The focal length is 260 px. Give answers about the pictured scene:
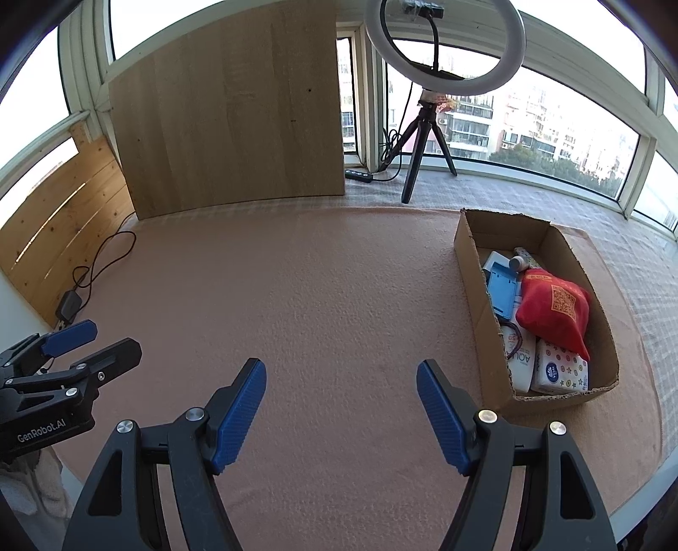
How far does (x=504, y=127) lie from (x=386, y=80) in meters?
0.312

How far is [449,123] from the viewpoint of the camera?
47.7cm

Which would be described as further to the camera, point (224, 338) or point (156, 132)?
point (156, 132)

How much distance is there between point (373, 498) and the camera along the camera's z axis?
176mm

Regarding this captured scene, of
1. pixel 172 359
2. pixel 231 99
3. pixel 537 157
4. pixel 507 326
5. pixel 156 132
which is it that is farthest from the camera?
pixel 537 157

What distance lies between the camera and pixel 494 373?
20.1cm

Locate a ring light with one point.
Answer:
(445, 47)

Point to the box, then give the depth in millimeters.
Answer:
(475, 271), 266 millimeters

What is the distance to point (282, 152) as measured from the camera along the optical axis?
1.391 ft

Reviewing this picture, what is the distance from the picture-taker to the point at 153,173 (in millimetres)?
445

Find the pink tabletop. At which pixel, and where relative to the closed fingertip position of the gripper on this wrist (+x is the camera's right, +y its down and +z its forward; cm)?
(322, 271), offset (-2.5, -6.6, 21.8)

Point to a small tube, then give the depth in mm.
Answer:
(520,260), 268 mm

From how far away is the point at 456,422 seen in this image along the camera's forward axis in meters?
0.071

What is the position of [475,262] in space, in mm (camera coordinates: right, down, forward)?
(150, -36, 262)

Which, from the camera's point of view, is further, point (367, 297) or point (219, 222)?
point (219, 222)

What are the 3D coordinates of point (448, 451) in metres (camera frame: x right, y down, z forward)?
(0.036, 0.051, 0.069)

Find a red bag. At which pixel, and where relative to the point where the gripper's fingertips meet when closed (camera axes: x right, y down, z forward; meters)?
(553,307), offset (0.205, -0.023, 0.062)

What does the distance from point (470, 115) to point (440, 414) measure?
65.0cm

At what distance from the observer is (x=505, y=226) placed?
0.319 metres

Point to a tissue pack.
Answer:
[562,369]

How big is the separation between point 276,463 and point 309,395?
0.253 ft

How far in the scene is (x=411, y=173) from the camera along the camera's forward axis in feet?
1.384

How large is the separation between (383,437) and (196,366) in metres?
0.222
